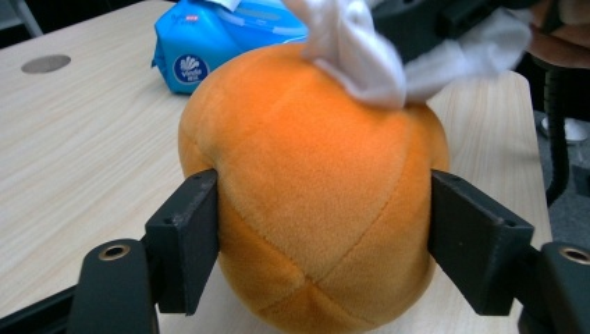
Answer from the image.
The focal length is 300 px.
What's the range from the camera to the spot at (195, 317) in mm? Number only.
158
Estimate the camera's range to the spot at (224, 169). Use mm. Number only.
84
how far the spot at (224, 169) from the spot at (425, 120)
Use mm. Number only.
62
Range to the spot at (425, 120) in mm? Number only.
93
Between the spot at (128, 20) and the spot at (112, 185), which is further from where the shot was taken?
spot at (128, 20)
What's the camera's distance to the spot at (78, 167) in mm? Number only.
233
